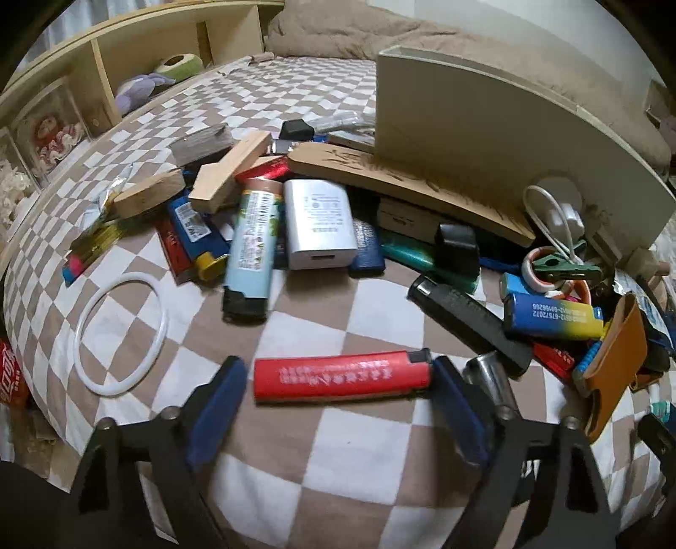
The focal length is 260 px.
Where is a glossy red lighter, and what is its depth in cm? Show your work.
Position in the image: (400, 372)
Edge pixels: (341, 355), (344, 399)
Size in the image = sqrt((344 - 341)**2 + (399 - 355)**2) = 44 px
Physical size ~ 1.8 cm
Distance = focal length * physical size / size in the image = 260 * 1.8 / 44 = 10.6 cm
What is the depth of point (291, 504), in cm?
7.7
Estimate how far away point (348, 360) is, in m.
0.105
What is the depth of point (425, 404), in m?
0.103
